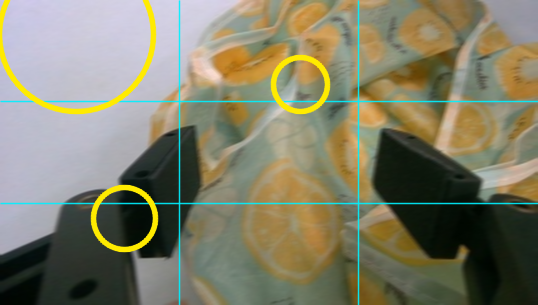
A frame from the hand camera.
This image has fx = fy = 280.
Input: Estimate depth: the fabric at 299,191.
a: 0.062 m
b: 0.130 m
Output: b: 0.130 m
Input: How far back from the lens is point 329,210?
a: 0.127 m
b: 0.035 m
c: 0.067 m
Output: a: 0.127 m
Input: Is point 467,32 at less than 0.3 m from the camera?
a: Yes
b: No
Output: a: Yes
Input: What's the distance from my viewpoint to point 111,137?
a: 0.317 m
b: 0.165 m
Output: b: 0.165 m
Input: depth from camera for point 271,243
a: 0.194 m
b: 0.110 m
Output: b: 0.110 m
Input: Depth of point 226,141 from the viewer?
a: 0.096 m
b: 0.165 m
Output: b: 0.165 m
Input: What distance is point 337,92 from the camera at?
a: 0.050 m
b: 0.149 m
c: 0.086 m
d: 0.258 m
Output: b: 0.149 m
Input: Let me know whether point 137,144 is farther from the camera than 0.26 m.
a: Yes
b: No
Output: b: No
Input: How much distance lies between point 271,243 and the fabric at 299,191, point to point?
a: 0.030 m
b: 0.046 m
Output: a: 0.030 m
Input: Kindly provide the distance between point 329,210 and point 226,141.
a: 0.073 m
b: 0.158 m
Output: a: 0.073 m
